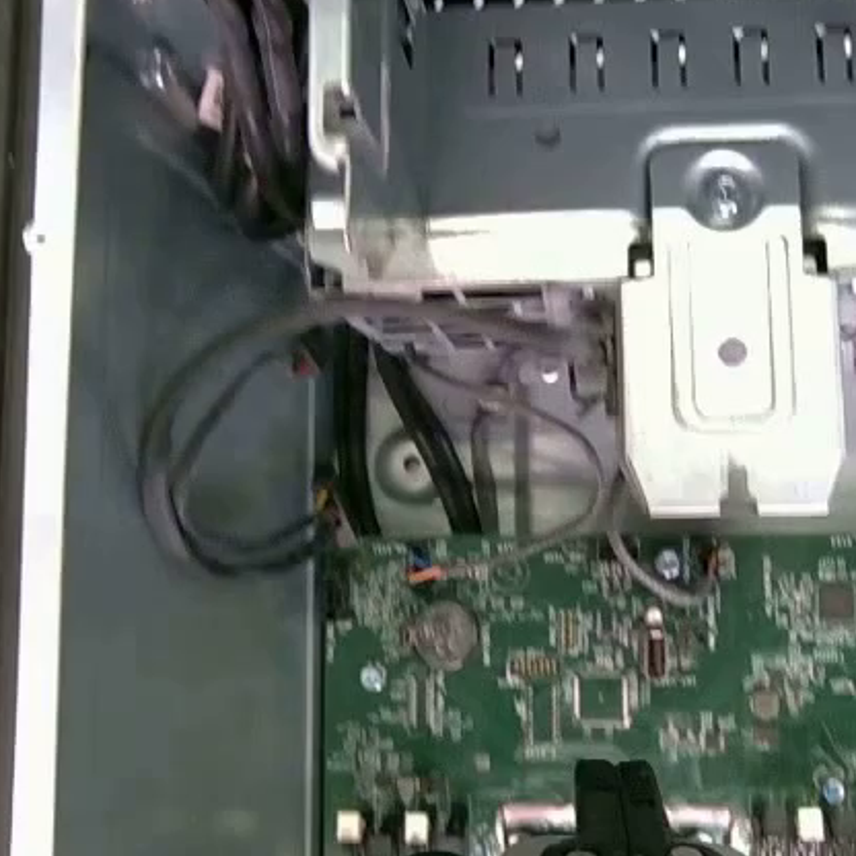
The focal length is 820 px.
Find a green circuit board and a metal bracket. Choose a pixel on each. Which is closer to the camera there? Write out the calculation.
Green circuit board: pixel (830, 667), depth ~ 25.3 cm
Metal bracket: pixel (729, 338), depth ~ 18.0 cm
Comparison: 18.0 < 25.3
Closer to the camera: metal bracket
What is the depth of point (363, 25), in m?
0.14
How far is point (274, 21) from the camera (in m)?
0.15
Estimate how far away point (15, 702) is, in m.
0.11
